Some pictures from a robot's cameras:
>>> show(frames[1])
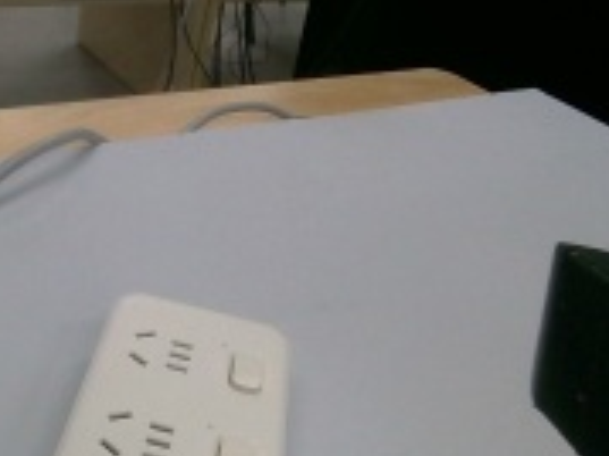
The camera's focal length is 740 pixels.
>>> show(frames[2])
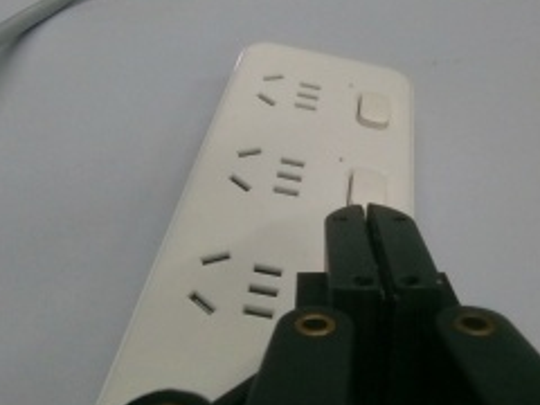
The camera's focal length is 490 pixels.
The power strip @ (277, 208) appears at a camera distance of 6 in.
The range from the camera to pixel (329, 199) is 6 in.
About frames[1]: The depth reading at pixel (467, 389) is 14 in.
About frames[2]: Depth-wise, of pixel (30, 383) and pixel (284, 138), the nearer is pixel (30, 383).
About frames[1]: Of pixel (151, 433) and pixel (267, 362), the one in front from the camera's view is pixel (151, 433).
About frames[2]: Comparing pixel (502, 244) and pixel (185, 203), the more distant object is pixel (502, 244).
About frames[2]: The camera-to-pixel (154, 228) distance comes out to 7 in.
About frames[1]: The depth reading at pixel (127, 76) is 78 in.
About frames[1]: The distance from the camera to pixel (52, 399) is 10 in.
